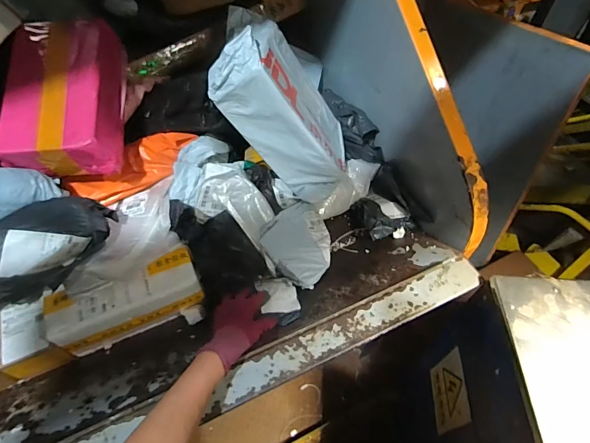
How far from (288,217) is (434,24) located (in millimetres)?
1052

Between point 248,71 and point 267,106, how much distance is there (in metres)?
0.066

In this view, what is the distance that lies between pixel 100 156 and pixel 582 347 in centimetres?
86.1

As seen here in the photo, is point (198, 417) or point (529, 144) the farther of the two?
point (529, 144)

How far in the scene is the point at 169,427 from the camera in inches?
17.36

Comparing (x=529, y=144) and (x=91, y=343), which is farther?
(x=529, y=144)

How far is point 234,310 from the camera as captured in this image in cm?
61.2

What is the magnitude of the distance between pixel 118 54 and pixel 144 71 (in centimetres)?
7.5

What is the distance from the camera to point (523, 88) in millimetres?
1223

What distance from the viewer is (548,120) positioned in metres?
1.204

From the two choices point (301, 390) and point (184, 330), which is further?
point (301, 390)

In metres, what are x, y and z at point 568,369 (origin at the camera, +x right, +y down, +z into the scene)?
(0.422, 0.229, 0.566)

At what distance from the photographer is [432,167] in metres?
0.768

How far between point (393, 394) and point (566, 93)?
1.113 m

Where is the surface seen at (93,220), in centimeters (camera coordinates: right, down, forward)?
(-34.7, -0.2, 63.2)

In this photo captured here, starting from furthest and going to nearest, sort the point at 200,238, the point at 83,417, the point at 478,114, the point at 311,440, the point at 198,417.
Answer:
the point at 478,114 > the point at 311,440 > the point at 200,238 > the point at 83,417 > the point at 198,417

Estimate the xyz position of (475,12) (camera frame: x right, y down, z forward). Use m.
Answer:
(0.607, -0.702, 1.234)

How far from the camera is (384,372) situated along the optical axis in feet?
4.303

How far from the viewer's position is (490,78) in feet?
4.268

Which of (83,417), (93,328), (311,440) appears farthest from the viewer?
(311,440)

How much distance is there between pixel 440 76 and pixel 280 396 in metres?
1.154

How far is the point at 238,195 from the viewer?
75.1 cm

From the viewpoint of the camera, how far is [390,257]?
75.8 cm
